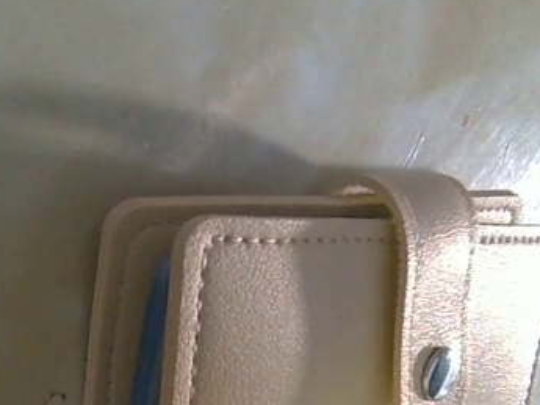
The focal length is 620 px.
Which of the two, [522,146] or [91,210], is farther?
[522,146]

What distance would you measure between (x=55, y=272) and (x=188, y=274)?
0.023m

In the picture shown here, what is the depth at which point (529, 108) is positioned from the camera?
156 mm

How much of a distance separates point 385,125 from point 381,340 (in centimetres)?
4.4

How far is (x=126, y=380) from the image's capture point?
9.1 centimetres

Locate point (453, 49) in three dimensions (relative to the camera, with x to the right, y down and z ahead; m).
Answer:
(0.037, -0.031, 0.134)

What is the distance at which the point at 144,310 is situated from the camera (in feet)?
0.293

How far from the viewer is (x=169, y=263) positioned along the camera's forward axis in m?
0.085

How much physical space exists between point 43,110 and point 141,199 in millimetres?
20

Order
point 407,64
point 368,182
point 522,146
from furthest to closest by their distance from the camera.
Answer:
point 522,146, point 407,64, point 368,182

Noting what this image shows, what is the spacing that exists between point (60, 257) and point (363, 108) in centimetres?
6.4

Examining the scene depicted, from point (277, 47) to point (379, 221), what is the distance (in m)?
0.034

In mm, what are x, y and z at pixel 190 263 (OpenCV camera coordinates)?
(-11, 8, 80)

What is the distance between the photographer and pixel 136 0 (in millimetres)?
89

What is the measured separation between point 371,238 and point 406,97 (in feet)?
0.136

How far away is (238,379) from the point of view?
0.287ft

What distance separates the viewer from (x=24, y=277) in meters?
0.086

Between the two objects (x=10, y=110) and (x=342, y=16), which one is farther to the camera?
(x=342, y=16)

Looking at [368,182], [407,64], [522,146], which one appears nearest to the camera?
[368,182]

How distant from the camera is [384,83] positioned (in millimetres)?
124

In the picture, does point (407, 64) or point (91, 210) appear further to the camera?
point (407, 64)

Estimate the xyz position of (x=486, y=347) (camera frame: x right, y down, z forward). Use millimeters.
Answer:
(43, 30, 128)

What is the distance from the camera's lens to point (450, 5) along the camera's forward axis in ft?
0.427
